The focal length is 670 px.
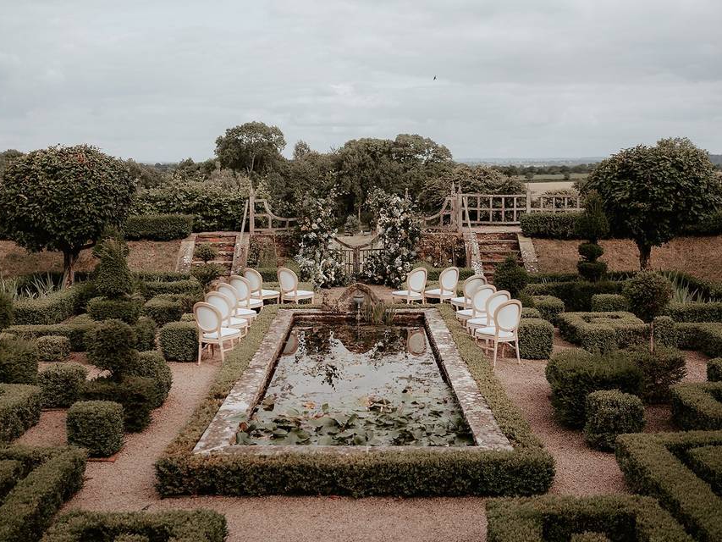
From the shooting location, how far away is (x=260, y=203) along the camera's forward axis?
2350 cm

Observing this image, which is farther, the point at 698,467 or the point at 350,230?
the point at 350,230

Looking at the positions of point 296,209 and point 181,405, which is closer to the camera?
point 181,405

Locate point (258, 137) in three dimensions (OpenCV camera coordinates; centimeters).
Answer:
(-869, -1132, 5693)

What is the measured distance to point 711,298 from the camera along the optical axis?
14.3 metres

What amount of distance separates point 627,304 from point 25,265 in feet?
53.4

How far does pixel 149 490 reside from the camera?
21.4ft

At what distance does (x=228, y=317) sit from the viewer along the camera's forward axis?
11.5 metres

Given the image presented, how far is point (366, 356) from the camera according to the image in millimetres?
10993

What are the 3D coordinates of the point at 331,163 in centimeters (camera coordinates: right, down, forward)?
(-179, -648, 4059)

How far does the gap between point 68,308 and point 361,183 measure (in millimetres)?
29231

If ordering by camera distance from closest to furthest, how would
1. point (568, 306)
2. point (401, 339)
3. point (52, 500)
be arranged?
1. point (52, 500)
2. point (401, 339)
3. point (568, 306)

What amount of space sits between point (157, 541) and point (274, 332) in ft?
21.9

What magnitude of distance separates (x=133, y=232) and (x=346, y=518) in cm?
1578

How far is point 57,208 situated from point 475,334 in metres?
9.94

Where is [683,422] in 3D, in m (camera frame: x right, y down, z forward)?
(3.75, 1.76, 7.83)

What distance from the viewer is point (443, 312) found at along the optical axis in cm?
1337

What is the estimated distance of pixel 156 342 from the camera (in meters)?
12.1

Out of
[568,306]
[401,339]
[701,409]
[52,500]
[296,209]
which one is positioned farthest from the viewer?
[296,209]

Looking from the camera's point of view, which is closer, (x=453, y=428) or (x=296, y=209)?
(x=453, y=428)

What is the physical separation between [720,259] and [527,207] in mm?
5797

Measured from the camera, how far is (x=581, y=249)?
1530 centimetres

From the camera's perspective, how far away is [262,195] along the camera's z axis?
21252 mm
